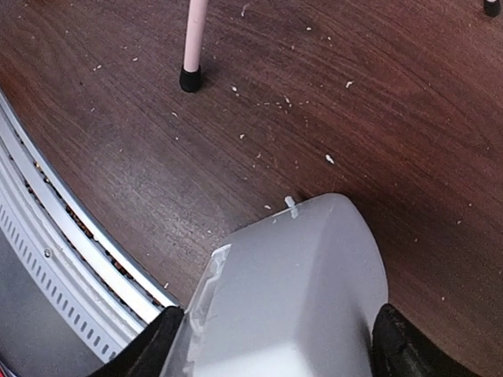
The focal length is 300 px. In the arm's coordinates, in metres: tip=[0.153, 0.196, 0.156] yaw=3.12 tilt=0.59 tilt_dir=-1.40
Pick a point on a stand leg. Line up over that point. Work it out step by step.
Stand leg: pixel (194, 35)
Spot straight below the gripper: (279, 323)
Offset right in the image ≈ -0.074 m
Offset up in the image ≈ 0.171 m
Image right, in the arm's axes = (cos(yaw), sin(yaw)) = (cos(3.12), sin(3.12)) = (-1.000, 0.022)
Image up, in the arm's axes = (-sin(yaw), cos(yaw)) = (-0.022, -1.000)
Move = offset right × image right + offset up × image up = -0.074 × (-1.000, 0.022) + 0.171 × (-0.022, -1.000) = (0.070, -0.173) m
Target = tip + move = (0.153, 0.196) + (0.070, -0.173) = (0.223, 0.023) m
Distance to move = √(0.070² + (-0.173)²) = 0.187 m
Lined up to begin with (within 0.02 m)? 0.187 ≥ 0.02, so no
